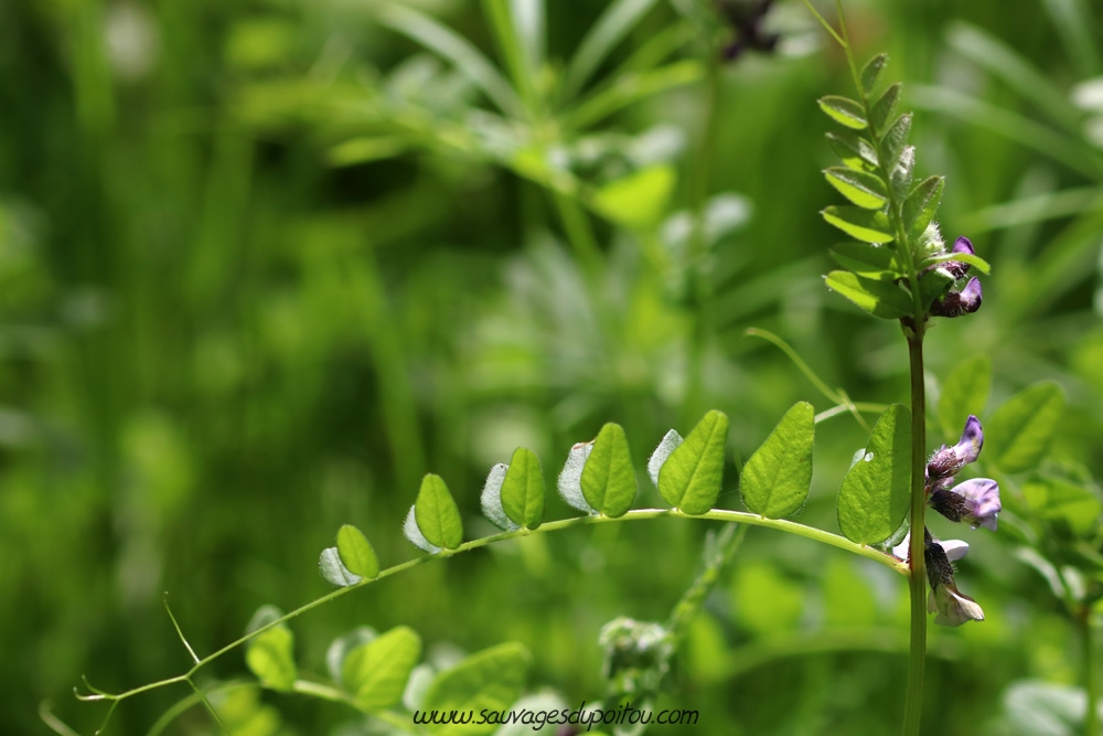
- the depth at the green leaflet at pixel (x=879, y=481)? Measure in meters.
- Somewhere near 0.278 meters.
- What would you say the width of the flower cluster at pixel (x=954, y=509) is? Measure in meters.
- 0.015 meters
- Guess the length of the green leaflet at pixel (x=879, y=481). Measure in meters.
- Probably 0.024 meters.
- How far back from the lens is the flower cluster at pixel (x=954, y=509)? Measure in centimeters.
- Somewhere near 27.8 centimeters.
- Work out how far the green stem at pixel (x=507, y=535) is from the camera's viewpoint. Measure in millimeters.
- Maybe 292 millimeters.
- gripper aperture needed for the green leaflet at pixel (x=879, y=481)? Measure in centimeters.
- 1.1 centimeters or so.
